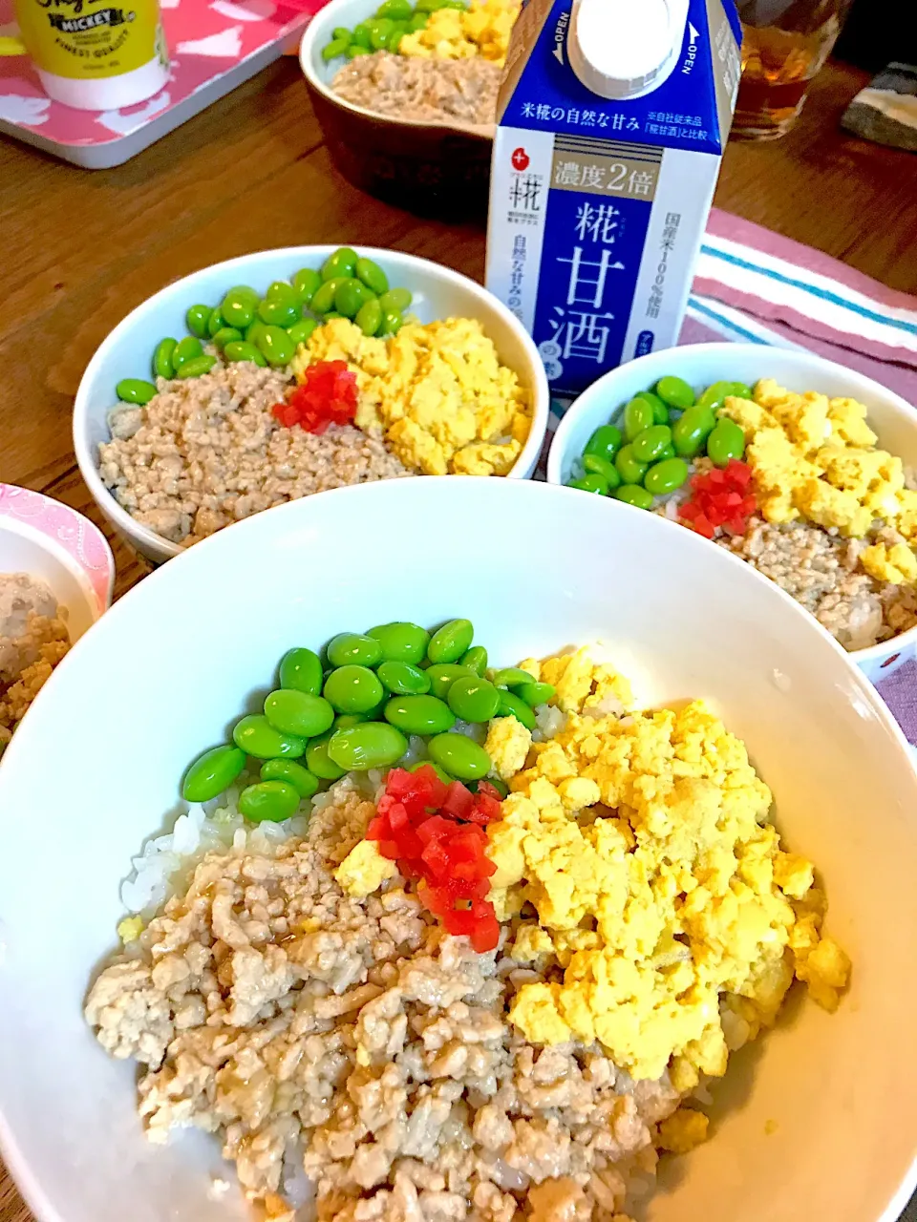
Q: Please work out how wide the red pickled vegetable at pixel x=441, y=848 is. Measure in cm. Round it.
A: Approximately 2 centimeters.
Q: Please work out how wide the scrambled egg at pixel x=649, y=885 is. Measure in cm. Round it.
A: Approximately 6 centimeters.
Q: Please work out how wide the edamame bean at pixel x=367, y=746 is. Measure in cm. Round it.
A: Approximately 1 centimeter.
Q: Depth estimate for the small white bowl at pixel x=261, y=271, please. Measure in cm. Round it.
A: Approximately 39 centimeters.
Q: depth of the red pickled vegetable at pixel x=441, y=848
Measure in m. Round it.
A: Approximately 0.28 meters.
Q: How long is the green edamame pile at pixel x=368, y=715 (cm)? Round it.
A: Approximately 8 centimeters.
